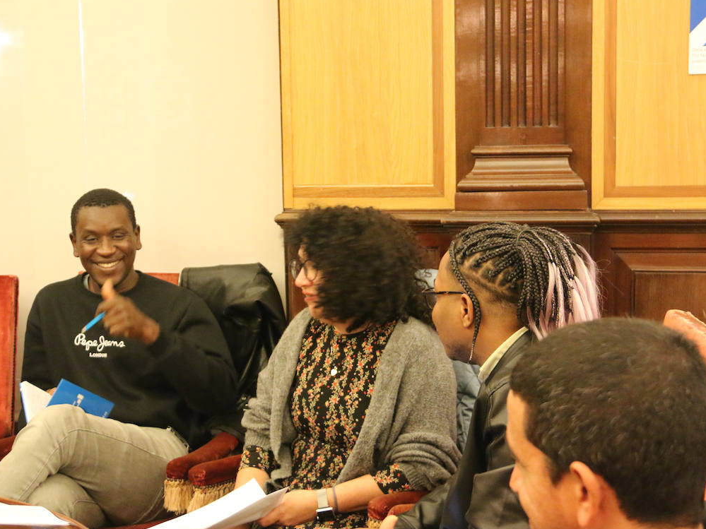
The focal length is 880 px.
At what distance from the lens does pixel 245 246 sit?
3467mm

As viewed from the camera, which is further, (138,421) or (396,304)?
(138,421)

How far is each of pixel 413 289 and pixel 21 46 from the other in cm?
217

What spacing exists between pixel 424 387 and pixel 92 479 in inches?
38.9

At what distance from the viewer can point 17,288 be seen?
10.7 feet

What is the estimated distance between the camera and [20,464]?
2257 mm

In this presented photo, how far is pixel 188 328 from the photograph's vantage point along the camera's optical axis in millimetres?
2916

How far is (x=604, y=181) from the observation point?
273 centimetres

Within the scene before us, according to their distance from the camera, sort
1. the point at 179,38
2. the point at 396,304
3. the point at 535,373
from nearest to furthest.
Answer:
the point at 535,373 < the point at 396,304 < the point at 179,38

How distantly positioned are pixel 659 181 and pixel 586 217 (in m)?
0.26

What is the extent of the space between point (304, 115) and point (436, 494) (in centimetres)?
146

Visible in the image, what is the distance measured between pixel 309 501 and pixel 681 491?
1.27 m

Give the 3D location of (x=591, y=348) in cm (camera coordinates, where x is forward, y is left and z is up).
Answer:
(103, -28, -10)

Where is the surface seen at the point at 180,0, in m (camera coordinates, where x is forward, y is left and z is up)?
(3.43, 0.68, 1.04)

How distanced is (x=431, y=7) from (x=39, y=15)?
1.72 metres

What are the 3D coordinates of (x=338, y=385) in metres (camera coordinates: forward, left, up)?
(2.27, 0.04, -0.31)

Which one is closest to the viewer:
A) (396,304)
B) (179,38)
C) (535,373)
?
(535,373)

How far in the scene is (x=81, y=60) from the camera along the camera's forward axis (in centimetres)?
354

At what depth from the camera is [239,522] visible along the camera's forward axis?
196cm

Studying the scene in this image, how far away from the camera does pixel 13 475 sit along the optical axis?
2.24 metres

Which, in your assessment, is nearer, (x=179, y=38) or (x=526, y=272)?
(x=526, y=272)

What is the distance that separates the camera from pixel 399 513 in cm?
200

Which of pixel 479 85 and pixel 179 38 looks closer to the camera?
pixel 479 85
